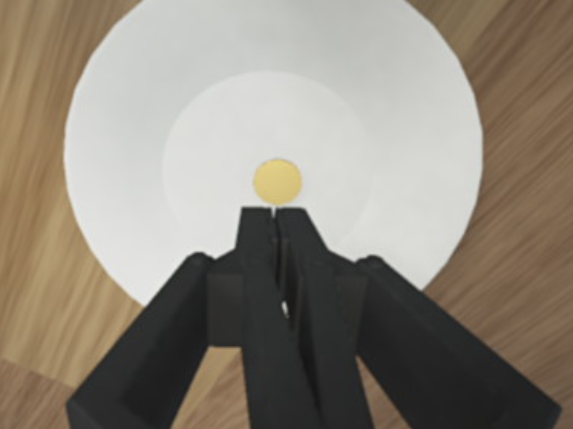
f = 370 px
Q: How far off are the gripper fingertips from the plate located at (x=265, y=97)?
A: about 71mm
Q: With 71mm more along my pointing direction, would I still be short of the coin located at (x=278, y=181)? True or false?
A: false
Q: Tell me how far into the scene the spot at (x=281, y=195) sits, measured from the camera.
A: about 193mm
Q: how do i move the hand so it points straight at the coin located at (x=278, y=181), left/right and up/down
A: right 8mm, up 2mm
